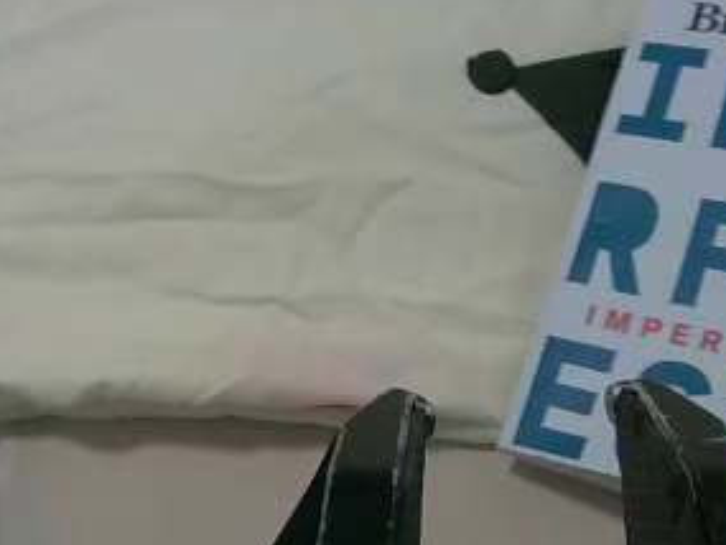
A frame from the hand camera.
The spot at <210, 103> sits 37.3 cm from the camera.
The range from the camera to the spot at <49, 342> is 35.5 cm.
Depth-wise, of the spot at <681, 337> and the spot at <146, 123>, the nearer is the spot at <681, 337>.
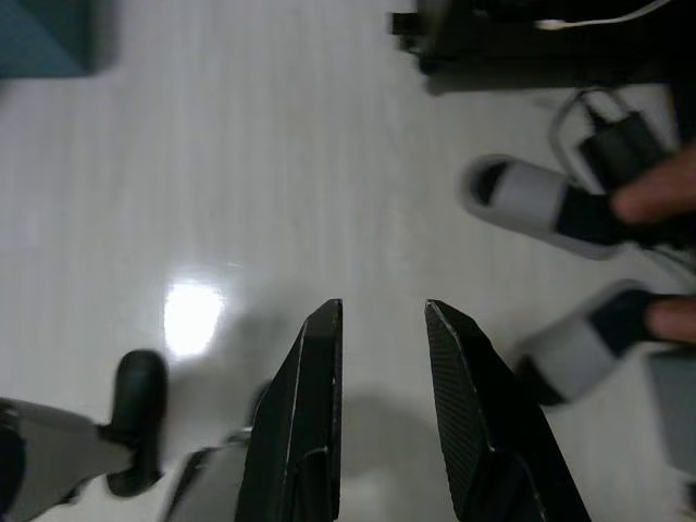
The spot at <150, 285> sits 63.5 cm from the camera.
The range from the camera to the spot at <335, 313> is 9.8 cm.
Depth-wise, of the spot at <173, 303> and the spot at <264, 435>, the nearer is the spot at <264, 435>.
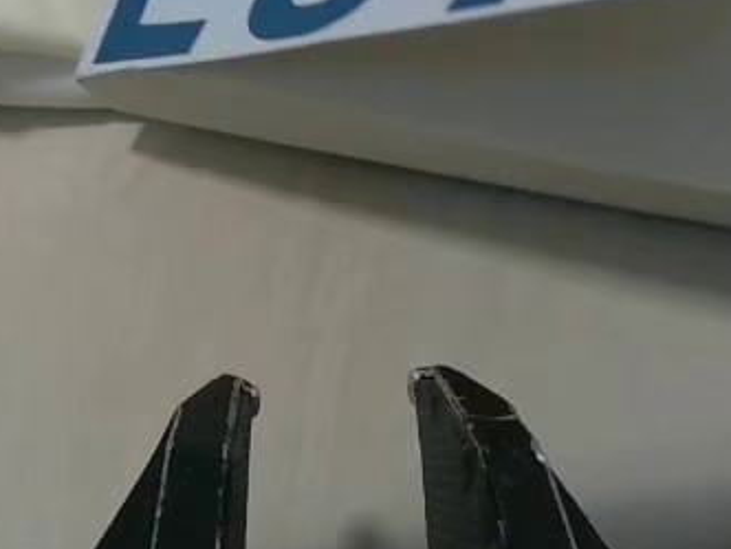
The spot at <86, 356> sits 17.0 cm from the camera.
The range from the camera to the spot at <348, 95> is 15.5 cm.
